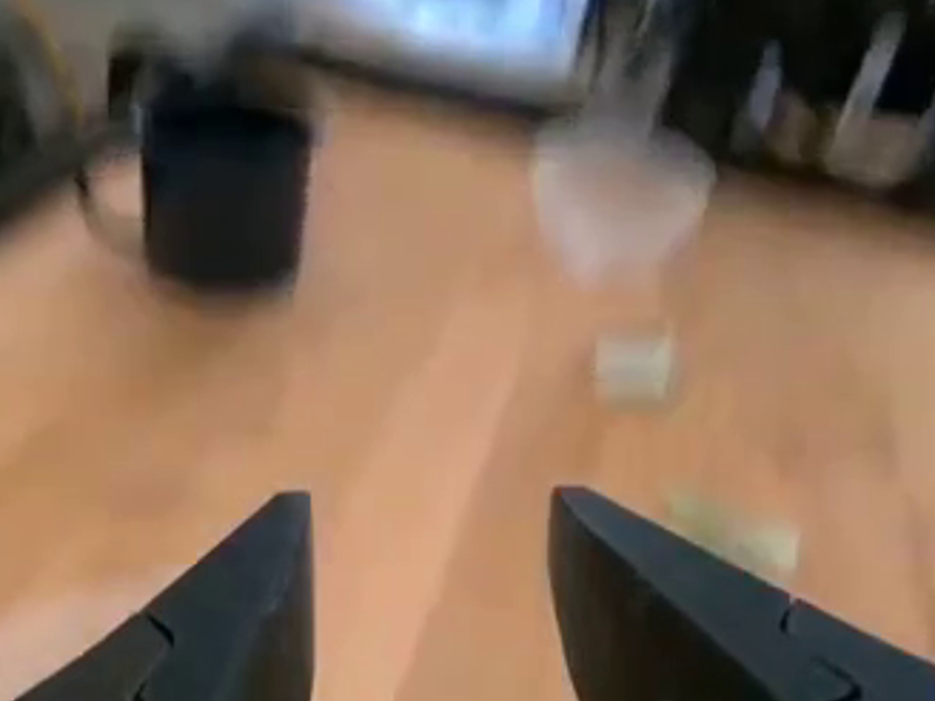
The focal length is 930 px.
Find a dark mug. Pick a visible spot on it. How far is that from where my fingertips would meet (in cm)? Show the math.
Where the fingertips would meet: pixel (427, 518), depth ≈ 11.0 cm
Dark mug: pixel (223, 109), depth ≈ 51.1 cm
Ahead = object depth - fingertip depth = 51.1 - 11.0 = 40.1 cm
Right of the fingertips ≈ -7.5 cm
Down from the fingertips ≈ -15.6 cm
Straight-line distance = √(ahead² + right² + down²) = √(40.1² + (-7.5)² + (-15.6)²) = 43.7 cm
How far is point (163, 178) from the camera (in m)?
0.460
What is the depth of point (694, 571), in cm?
8.2
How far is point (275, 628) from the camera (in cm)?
7.6
